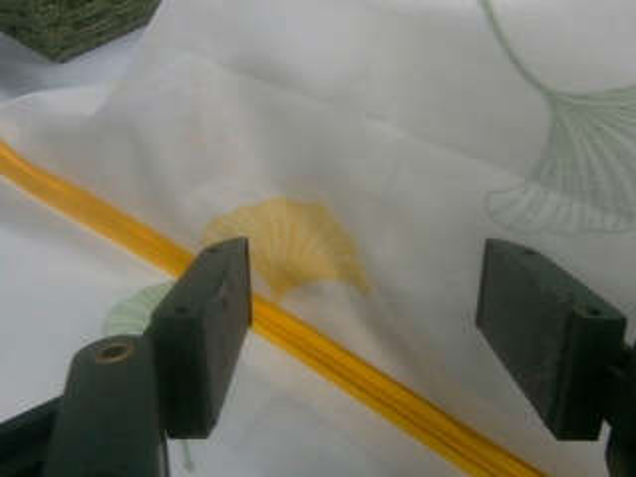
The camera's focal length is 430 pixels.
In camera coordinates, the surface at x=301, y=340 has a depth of 14.0 centimeters.
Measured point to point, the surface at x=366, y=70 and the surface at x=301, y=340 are 8.5 centimeters apart.
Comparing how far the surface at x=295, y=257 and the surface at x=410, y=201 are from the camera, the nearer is the surface at x=410, y=201.
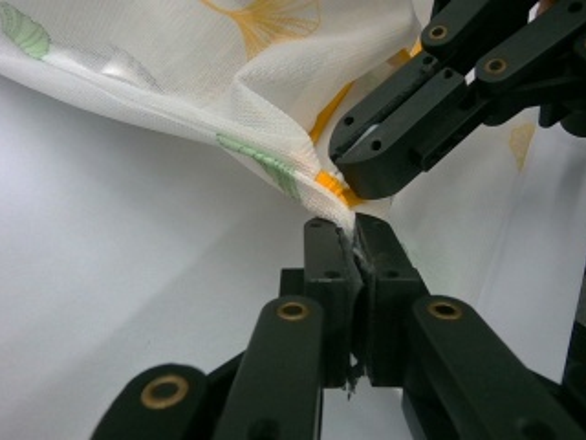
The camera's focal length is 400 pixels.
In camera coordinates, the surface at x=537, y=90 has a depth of 12.0 centimeters.
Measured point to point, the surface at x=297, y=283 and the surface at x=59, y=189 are 11.1 centimeters apart.
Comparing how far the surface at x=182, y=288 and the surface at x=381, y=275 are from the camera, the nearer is the surface at x=381, y=275.
